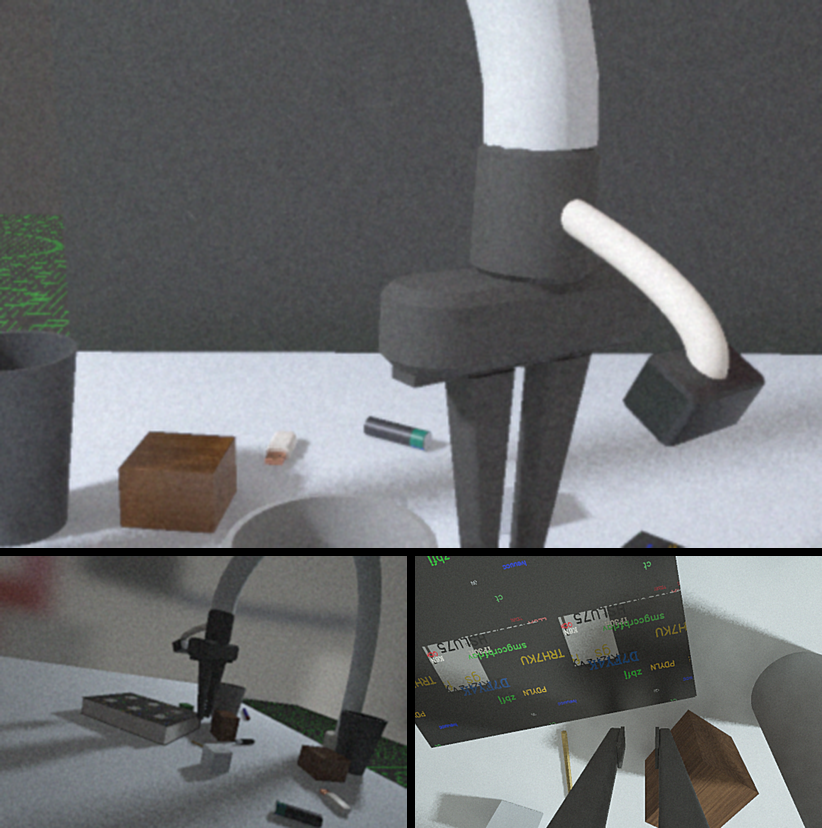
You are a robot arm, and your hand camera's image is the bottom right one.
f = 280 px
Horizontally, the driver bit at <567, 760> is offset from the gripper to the left.
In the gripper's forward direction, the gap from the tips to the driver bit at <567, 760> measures 28 mm.
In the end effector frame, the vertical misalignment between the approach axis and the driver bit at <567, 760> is 41 mm down.
